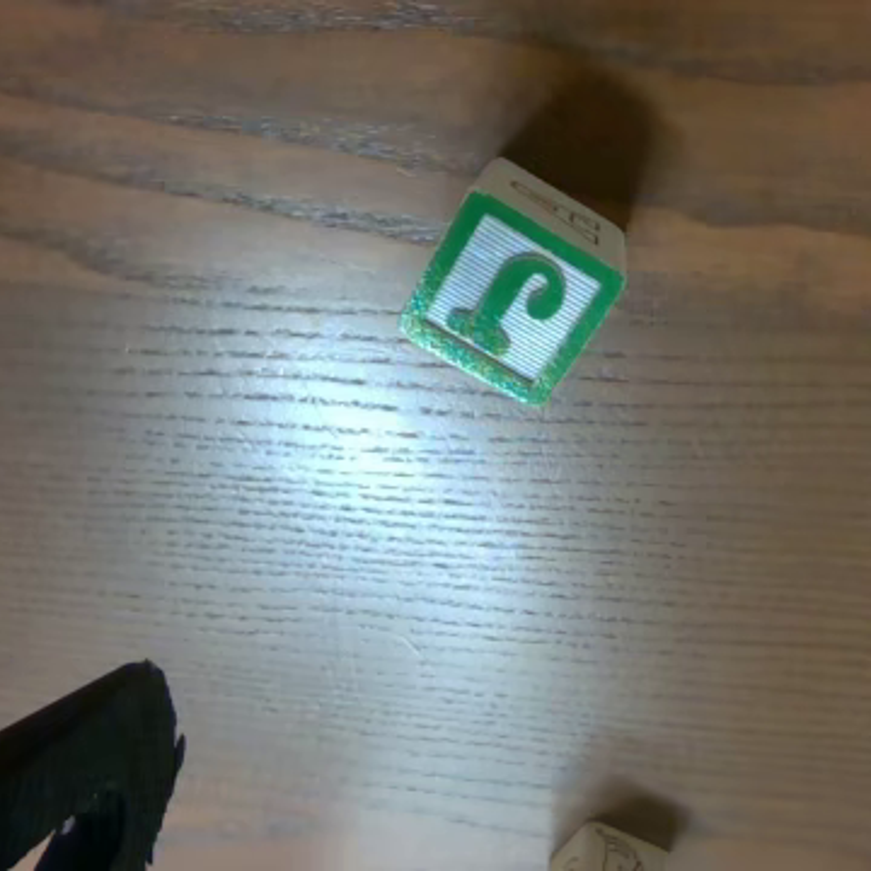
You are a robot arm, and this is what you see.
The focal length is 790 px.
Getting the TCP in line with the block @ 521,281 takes 0.4 centimetres to the left and 3.9 centimetres up.
